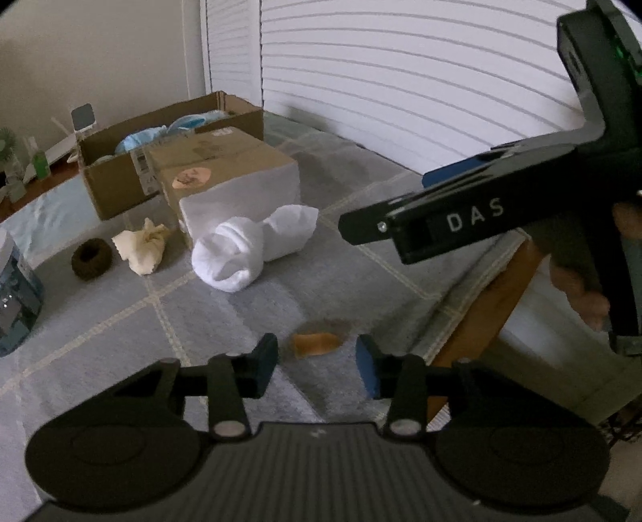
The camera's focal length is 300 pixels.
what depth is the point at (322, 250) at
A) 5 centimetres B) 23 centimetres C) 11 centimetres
B

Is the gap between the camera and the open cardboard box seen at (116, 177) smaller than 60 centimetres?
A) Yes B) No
A

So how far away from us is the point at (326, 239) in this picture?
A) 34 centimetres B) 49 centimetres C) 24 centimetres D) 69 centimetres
C

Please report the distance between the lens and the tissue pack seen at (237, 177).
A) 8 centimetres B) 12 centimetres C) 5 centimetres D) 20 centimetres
D

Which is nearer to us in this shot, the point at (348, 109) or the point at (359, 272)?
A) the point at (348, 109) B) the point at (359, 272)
B

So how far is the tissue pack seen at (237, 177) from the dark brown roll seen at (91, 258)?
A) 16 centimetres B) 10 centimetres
A

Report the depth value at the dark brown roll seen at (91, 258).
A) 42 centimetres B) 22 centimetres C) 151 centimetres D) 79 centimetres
B

